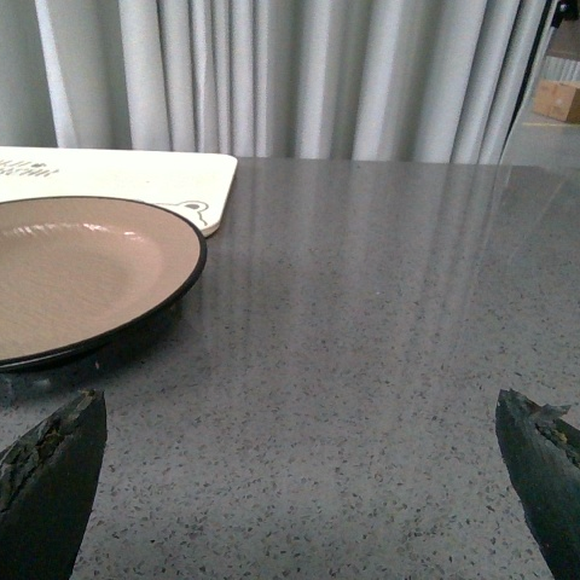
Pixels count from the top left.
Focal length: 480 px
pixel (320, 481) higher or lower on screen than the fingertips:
lower
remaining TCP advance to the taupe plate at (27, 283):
22 centimeters
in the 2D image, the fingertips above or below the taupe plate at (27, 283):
below
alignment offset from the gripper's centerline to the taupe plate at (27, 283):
17 centimeters to the left, 9 centimeters down
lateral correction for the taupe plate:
left
